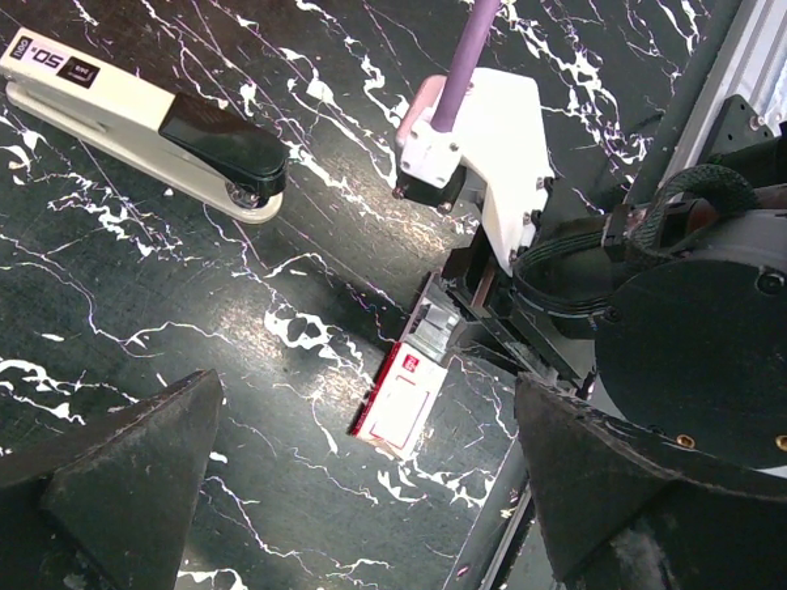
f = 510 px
(1) How far off is the stapler at 187,143 from the hand's fingertips, in cm? Format: JSON
Solution: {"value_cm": 17.4}
